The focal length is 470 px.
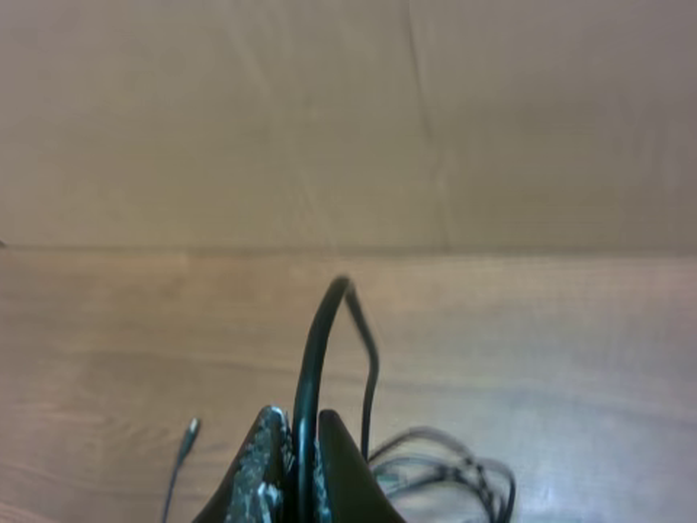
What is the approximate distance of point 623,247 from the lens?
508mm

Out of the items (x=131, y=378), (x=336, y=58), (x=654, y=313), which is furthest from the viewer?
(x=131, y=378)

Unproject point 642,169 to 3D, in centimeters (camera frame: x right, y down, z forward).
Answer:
(24.9, -7.9, 41.7)

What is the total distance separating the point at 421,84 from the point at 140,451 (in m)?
0.502

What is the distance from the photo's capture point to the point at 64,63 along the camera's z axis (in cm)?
43.1

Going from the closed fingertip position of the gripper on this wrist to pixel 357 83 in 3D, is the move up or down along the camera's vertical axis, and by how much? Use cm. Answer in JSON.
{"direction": "up", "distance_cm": 18.3}

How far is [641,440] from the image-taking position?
1.364 feet

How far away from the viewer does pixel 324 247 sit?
623 millimetres

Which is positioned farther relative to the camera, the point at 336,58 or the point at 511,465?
the point at 511,465

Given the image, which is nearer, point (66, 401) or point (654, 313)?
point (654, 313)

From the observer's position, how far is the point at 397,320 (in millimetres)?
539

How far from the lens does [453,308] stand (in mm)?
529

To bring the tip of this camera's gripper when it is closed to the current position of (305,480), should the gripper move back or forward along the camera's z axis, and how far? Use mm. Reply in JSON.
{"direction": "back", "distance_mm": 19}

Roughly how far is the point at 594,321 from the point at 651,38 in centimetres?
26.3

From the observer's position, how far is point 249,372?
556 mm

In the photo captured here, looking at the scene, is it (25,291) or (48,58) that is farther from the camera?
(25,291)

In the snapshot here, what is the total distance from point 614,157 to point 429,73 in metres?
0.176

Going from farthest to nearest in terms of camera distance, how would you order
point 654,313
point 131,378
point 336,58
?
point 131,378, point 654,313, point 336,58

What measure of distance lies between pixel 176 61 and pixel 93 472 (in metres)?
0.477

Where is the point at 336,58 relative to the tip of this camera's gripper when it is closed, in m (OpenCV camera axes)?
(-0.003, -0.197, 0.282)

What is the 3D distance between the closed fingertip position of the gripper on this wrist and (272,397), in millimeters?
459

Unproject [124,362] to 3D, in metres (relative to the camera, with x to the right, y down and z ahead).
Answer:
(-0.305, 0.137, 0.617)

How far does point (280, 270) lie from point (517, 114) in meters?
0.353

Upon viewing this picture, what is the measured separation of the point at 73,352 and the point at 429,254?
1.709ft

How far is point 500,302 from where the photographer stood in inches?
20.40

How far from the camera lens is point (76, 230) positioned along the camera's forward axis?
732 millimetres

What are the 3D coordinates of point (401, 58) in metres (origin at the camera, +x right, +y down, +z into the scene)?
(0.040, -0.157, 0.367)
